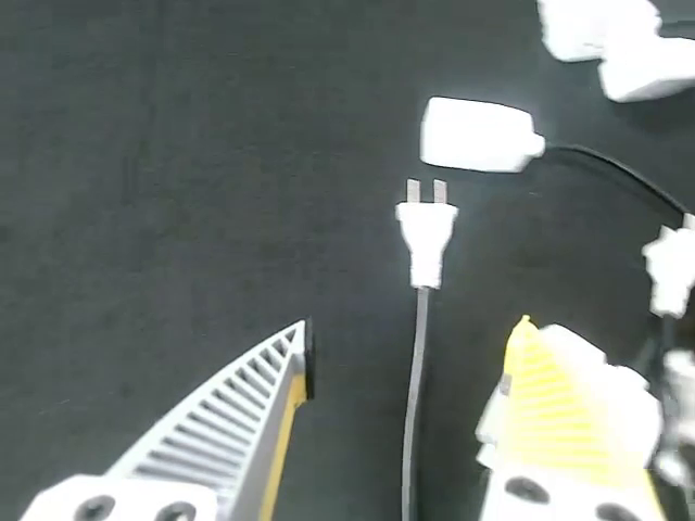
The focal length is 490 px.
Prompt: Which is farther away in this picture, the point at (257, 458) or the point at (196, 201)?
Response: the point at (196, 201)

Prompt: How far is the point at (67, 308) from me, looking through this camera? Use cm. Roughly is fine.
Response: 21 cm

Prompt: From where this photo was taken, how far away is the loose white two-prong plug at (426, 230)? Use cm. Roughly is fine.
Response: 22 cm

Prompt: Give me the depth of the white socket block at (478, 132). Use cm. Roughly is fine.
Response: 24 cm

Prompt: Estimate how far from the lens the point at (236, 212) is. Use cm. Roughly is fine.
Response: 23 cm

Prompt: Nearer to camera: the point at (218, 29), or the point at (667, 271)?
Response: the point at (667, 271)

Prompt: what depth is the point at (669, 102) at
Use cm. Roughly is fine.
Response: 28 cm

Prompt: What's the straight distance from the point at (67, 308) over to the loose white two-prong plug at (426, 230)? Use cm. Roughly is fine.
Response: 16 cm

